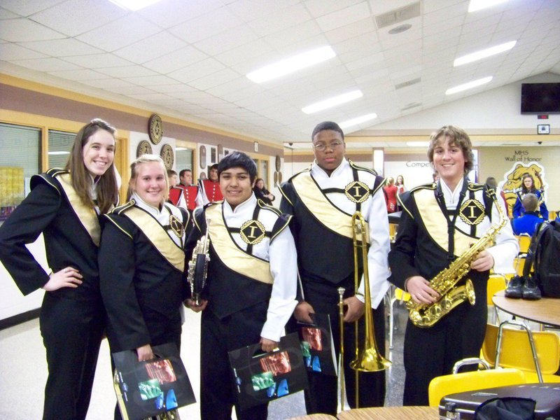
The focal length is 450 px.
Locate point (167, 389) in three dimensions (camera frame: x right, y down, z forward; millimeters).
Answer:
(-424, 677, 1697)

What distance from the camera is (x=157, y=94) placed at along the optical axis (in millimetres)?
6027

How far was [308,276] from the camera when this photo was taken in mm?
2047

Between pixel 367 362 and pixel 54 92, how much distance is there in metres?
4.61

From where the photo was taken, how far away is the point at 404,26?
585 cm

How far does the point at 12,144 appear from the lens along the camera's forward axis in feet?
15.1

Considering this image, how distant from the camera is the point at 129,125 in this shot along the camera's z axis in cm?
624

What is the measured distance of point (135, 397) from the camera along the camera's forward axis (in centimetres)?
163

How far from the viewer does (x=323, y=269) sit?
200cm

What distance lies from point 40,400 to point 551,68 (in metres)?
13.5

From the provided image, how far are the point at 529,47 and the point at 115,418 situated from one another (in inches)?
403

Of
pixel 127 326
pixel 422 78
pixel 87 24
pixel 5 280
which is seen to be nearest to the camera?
pixel 127 326

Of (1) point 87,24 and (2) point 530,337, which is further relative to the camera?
(1) point 87,24

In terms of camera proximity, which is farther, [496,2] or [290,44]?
[496,2]

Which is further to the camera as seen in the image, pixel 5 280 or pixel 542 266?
pixel 5 280

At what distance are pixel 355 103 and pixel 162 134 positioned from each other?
4.37 m

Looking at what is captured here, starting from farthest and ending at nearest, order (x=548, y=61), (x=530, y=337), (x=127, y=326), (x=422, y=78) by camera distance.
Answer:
(x=548, y=61)
(x=422, y=78)
(x=530, y=337)
(x=127, y=326)

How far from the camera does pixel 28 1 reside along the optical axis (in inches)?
119

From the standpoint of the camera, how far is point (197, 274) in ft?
5.90

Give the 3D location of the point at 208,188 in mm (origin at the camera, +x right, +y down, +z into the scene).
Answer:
(-1209, -363, 7652)

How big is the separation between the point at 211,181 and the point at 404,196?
5.85 m

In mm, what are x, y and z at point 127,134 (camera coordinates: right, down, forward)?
(-2097, -1046, 6195)

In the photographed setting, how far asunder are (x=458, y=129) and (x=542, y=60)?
1082cm
